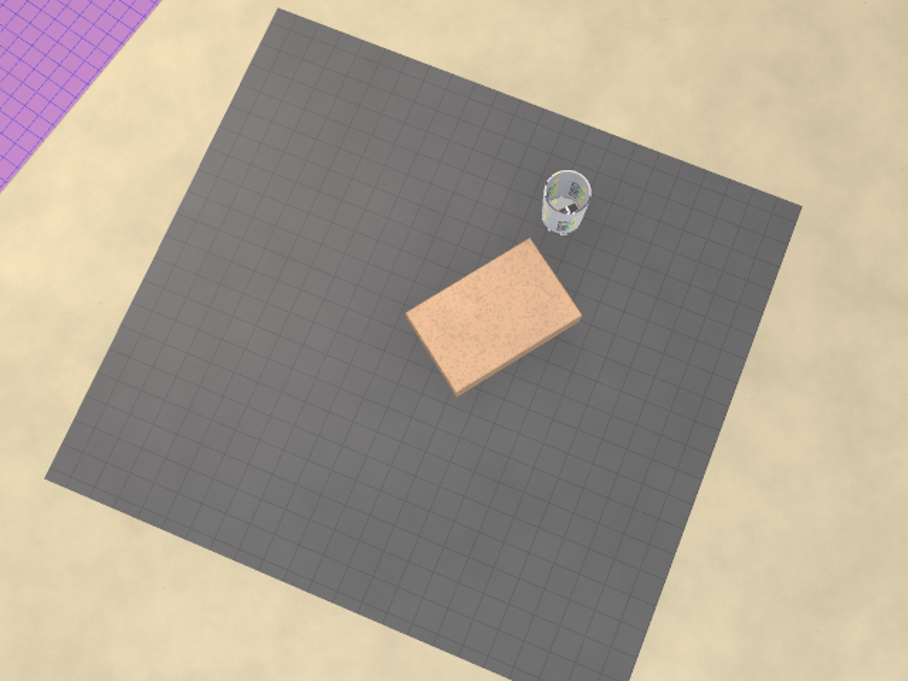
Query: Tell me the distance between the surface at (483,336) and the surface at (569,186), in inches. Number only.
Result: 4.9
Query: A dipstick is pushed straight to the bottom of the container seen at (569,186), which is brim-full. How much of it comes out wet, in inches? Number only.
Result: 1.8
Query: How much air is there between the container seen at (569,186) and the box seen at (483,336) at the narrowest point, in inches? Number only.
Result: 0.7
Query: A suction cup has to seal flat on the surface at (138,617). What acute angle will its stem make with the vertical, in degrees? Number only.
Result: 0
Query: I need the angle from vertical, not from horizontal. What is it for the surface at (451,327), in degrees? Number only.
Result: 90
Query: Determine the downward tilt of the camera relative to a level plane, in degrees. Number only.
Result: 77
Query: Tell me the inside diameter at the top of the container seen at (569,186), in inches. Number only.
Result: 1.2
